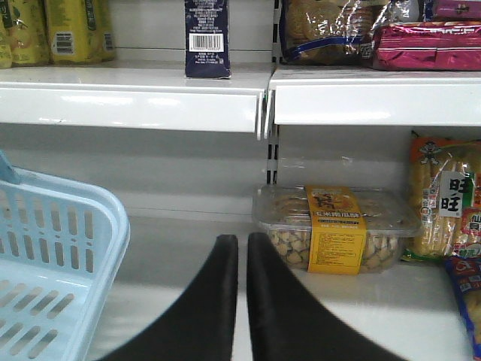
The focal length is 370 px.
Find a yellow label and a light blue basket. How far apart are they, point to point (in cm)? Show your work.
Yellow label: at (338, 238), depth ≈ 51.8 cm
Light blue basket: at (65, 229), depth ≈ 38.5 cm
Difference in the image plane ≈ 31.7 cm
Depth difference = 51.8 - 38.5 = 13.3 cm
Total distance = sqrt(difference in the image plane^2 + depth difference^2) = sqrt(31.7^2 + 13.3^2) = 34.4 cm
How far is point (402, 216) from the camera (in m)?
0.547
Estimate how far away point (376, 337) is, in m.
0.448
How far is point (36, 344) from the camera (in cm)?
39.9
